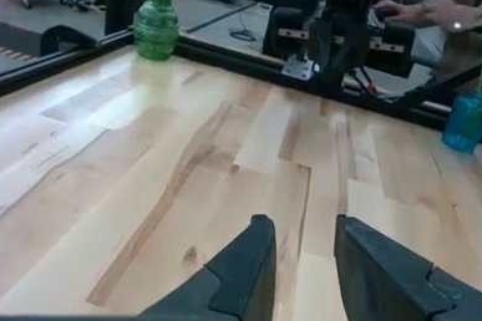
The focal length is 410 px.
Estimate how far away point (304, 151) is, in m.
0.520
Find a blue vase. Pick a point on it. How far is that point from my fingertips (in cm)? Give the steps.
Where the fingertips would meet: at (308, 232), depth: about 11.0 cm
Blue vase: at (473, 113), depth: about 62.8 cm
Forward = object depth - fingertip depth = 62.8 - 11.0 = 51.8 cm
Right of the fingertips: about 30.6 cm
Down from the fingertips: about -9.4 cm
Total distance = sqrt(forward^2 + right^2 + down^2) = sqrt(51.8^2 + 30.6^2 + (-9.4)^2) = 60.9 cm
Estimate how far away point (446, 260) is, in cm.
38.6
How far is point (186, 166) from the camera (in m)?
0.420
